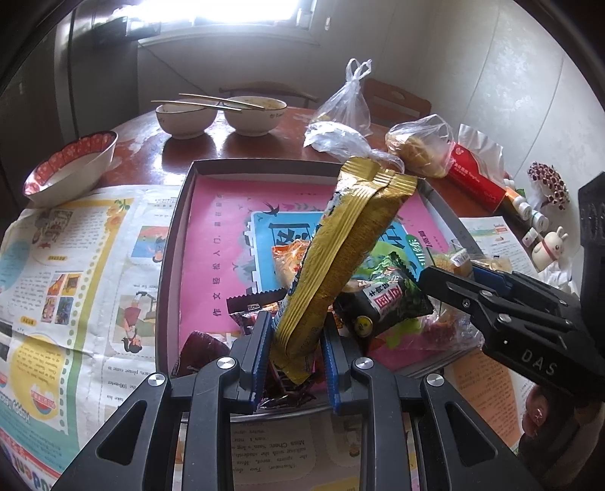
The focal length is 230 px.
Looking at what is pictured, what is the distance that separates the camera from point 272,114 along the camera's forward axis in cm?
32.7

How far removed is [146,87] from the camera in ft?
2.46

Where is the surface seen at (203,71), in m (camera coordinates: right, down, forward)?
(-0.469, -0.930, 0.810)

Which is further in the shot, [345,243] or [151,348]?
[151,348]

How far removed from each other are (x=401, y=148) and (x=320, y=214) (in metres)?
0.28

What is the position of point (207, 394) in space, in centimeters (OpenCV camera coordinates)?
(-2.9, 4.3, 6.1)

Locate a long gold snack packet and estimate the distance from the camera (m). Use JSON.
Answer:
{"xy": [340, 249], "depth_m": 0.095}

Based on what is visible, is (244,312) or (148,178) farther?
(148,178)

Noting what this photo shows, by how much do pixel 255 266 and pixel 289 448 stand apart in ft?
0.44

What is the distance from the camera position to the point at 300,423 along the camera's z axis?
12.0 cm

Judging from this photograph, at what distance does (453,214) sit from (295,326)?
261mm

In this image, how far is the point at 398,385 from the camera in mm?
70

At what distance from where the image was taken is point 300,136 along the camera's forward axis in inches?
15.88

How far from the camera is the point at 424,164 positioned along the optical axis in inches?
14.89

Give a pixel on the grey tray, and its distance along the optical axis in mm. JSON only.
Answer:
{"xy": [172, 242], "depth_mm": 148}

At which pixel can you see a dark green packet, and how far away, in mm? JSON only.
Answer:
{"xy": [390, 298], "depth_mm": 120}

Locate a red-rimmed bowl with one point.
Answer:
(72, 166)

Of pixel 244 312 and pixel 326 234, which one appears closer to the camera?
pixel 326 234

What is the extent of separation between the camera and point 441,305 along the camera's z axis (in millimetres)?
139

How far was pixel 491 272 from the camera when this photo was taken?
0.13m

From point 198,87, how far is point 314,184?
1119mm
